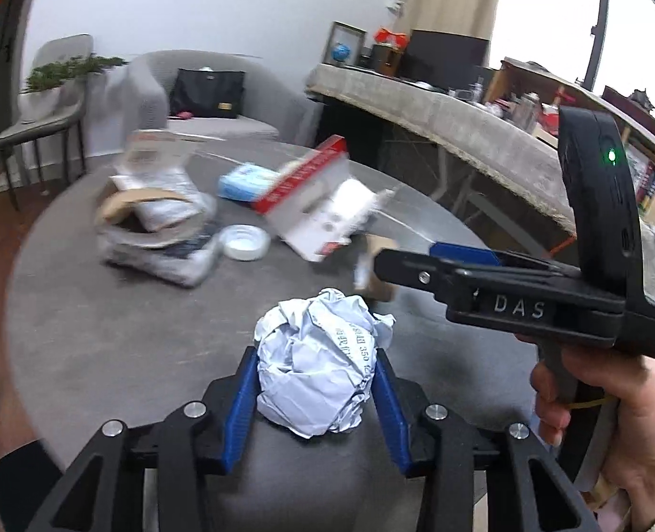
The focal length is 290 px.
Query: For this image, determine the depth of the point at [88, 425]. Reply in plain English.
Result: In this image, the depth of the point at [88, 425] is roughly 8.0 centimeters.
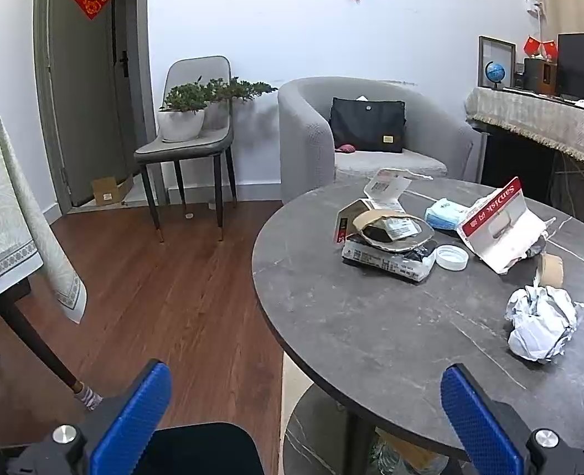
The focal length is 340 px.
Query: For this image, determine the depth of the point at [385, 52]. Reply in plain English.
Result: In this image, the depth of the point at [385, 52] is roughly 151.4 centimeters.
